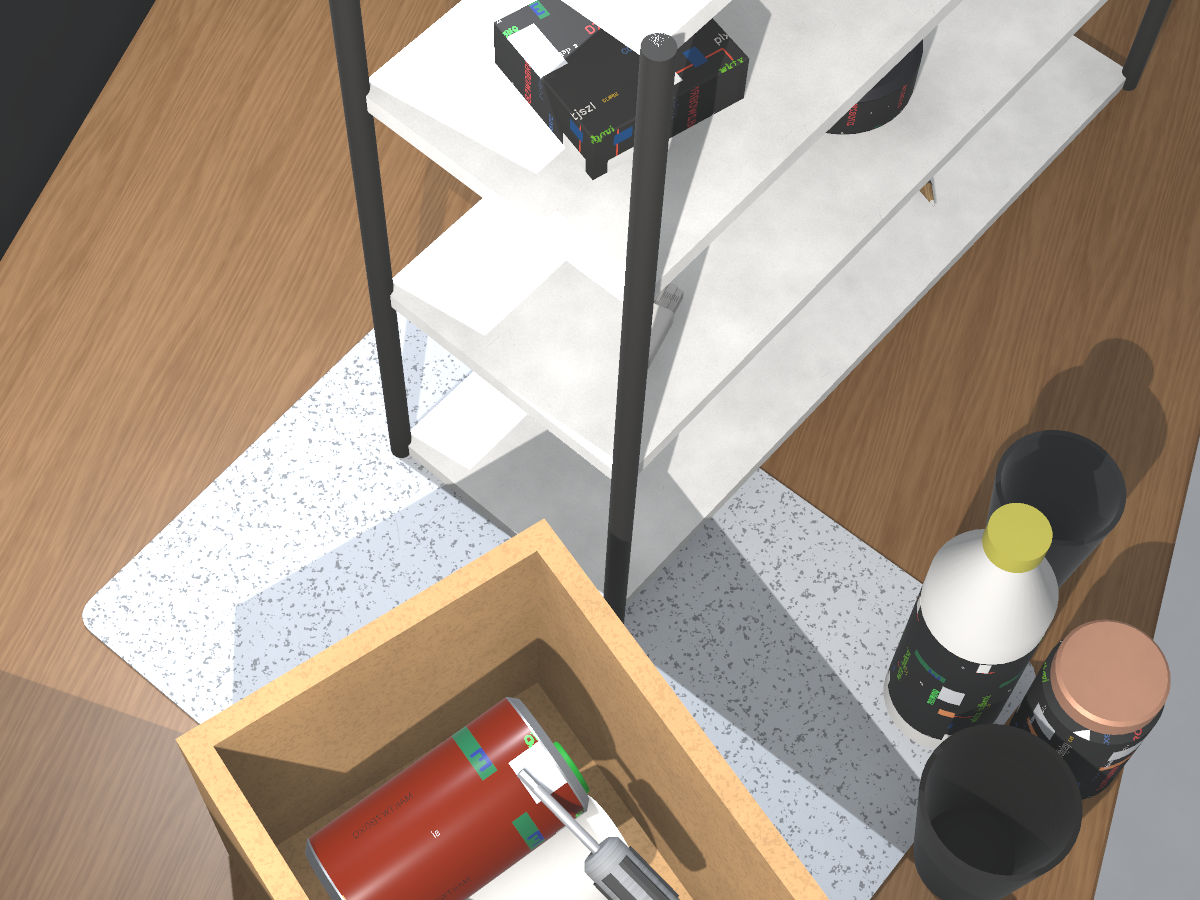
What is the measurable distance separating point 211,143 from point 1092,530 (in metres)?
0.598

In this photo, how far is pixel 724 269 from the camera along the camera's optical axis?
3.357ft

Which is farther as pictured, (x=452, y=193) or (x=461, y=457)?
(x=452, y=193)

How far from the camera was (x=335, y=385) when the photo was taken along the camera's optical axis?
1181 mm

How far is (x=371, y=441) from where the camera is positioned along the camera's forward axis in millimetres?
1164

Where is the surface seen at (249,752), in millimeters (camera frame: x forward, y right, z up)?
(924, -163, -141)

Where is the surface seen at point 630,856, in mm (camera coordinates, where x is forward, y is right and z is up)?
(901, 14, -185)

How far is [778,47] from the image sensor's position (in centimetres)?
88.9

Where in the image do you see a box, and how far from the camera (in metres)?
(603, 79), 0.842 metres

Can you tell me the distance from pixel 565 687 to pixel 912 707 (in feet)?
0.607

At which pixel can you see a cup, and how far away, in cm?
(993, 813), 105.7 cm

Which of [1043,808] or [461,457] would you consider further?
[461,457]

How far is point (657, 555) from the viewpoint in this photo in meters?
1.121

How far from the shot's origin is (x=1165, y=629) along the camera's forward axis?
6.682 ft

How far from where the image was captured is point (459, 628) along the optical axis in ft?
3.155

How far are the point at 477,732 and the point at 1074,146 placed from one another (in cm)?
60.8

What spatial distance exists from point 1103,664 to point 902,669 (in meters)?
0.107

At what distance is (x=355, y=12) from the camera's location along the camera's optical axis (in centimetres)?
82.2

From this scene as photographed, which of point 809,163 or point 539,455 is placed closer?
point 809,163
